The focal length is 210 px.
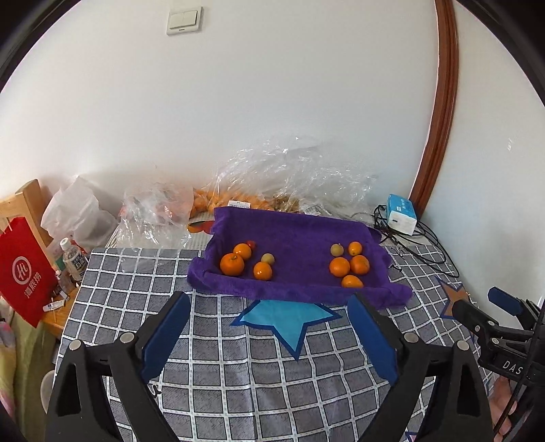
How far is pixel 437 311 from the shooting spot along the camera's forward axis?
0.31 meters

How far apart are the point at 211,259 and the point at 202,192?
24.3 cm

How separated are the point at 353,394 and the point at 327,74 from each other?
67.2 cm

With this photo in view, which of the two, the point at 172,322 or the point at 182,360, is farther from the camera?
the point at 182,360

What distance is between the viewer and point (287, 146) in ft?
1.71

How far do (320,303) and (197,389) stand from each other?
0.24 m

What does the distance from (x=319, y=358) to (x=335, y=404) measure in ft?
0.25

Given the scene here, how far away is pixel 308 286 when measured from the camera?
1.061 ft

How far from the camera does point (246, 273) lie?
36.9 cm

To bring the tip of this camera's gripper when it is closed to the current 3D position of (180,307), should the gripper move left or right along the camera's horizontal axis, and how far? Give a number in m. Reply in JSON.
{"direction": "left", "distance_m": 0.044}

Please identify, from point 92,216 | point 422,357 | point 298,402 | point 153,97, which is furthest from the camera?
point 92,216

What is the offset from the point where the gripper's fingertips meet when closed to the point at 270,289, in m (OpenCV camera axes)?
(0.003, 0.049, 0.192)

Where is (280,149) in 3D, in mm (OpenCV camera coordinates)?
(30, -225, 511)

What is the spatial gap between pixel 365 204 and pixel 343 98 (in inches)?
12.33

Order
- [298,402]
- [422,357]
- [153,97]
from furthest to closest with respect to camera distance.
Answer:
[153,97] → [298,402] → [422,357]

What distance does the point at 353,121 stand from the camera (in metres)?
0.50

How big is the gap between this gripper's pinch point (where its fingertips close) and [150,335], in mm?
79

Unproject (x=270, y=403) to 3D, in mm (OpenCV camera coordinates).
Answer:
(2, 209, 200)

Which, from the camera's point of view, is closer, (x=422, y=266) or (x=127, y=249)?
(x=127, y=249)

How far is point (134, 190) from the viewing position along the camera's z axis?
1.378 ft

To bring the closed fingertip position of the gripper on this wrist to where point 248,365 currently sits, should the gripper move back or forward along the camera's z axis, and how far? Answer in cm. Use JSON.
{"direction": "forward", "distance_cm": 10.9}

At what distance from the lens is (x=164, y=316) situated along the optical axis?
0.08 metres

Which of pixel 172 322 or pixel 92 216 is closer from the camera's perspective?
pixel 172 322

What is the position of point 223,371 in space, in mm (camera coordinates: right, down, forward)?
(-61, 180, 233)

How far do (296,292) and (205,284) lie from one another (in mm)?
148

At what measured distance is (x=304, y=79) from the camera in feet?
1.38

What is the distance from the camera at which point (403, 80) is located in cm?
40.6
